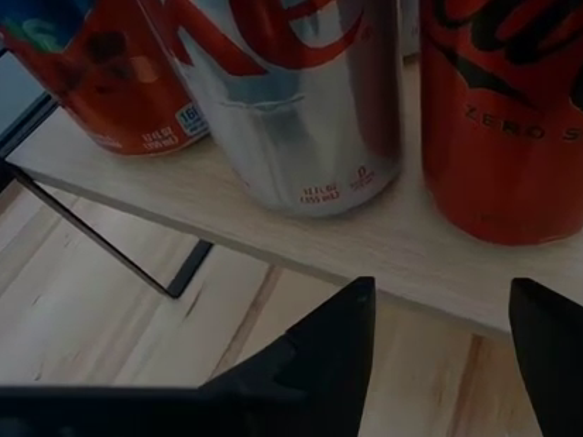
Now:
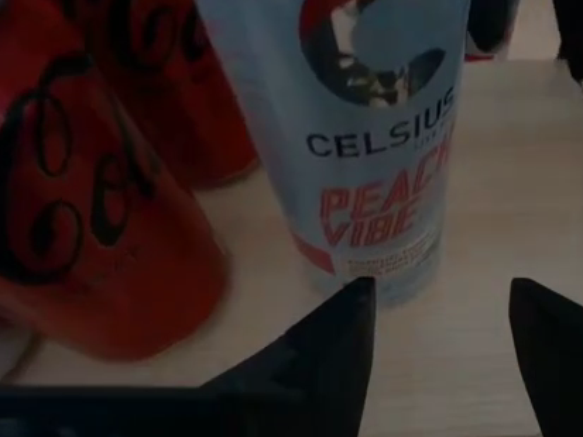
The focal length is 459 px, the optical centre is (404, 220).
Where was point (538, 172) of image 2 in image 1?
out of view
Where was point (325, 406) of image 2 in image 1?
on the gripper
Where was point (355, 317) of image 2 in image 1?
on the gripper
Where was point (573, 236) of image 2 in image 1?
out of view
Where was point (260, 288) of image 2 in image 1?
out of view
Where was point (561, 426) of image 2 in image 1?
on the gripper
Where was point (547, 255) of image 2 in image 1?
out of view
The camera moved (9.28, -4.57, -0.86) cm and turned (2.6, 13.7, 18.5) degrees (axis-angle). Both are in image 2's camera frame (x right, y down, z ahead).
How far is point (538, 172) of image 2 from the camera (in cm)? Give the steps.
Same point in image 1: out of view, so can't triangulate
Estimated depth ~ 22.4 cm
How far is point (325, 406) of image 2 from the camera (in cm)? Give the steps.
Same point in image 1: it moves with the camera, so can't triangulate
Estimated depth ~ 6.3 cm
